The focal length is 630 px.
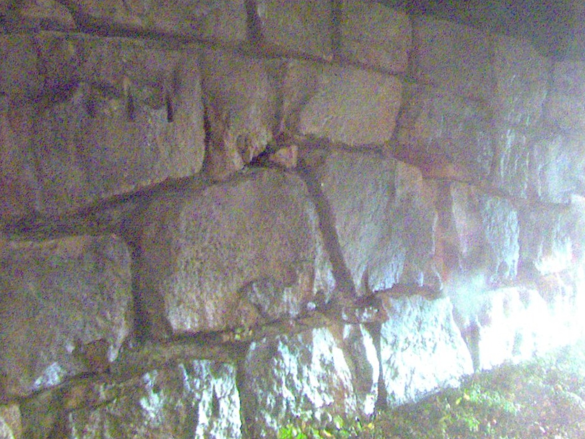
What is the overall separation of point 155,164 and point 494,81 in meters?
2.99

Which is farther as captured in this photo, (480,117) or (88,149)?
(480,117)

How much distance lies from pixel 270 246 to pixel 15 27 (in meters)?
1.48

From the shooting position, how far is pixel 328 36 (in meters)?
3.47

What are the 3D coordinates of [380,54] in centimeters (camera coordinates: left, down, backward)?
(-53, -95, -377)

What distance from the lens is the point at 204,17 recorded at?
292cm

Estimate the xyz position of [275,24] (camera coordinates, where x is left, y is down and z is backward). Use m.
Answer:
(0.09, -0.96, -3.22)

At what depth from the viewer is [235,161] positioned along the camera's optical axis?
3.05 metres

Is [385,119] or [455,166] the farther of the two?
[455,166]

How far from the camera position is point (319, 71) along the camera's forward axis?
341 centimetres

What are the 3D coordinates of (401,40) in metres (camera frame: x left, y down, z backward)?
(-0.69, -1.09, -3.97)

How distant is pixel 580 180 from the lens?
546cm

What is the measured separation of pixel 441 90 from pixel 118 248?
251 cm

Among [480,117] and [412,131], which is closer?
[412,131]

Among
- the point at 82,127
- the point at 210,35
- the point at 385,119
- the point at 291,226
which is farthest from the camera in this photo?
the point at 385,119

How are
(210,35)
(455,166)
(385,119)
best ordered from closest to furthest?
(210,35) < (385,119) < (455,166)

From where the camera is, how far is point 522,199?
4939mm

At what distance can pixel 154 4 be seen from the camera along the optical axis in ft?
8.98

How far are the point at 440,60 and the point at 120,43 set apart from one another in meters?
2.36

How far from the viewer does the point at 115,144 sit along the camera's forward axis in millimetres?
2618

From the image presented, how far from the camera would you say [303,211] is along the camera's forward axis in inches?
127

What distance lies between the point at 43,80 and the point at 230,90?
2.85 feet

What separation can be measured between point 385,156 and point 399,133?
8.8 inches
